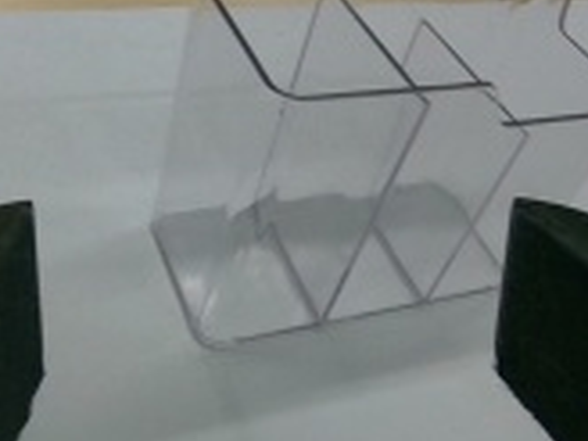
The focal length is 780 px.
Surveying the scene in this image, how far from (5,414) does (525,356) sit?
2.46 inches

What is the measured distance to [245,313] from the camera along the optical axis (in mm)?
247

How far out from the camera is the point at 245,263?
223 millimetres

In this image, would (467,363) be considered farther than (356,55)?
Yes

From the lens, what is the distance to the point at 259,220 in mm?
209

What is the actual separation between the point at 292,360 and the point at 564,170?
0.105 meters

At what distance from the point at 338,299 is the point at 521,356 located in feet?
0.518

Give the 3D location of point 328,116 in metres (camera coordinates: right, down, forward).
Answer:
(0.008, -0.025, 0.187)

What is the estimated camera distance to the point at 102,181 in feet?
0.941

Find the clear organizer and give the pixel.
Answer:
[385, 148]

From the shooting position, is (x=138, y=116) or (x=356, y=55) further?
(x=138, y=116)

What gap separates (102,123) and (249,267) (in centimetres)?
11.9

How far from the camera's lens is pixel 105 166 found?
0.292m

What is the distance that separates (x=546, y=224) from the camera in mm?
96

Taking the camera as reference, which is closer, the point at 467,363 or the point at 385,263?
the point at 385,263

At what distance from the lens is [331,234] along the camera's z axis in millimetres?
227

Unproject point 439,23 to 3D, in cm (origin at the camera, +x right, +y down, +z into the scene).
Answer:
(4.7, -6.5, 26.2)

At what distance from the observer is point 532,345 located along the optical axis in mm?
98
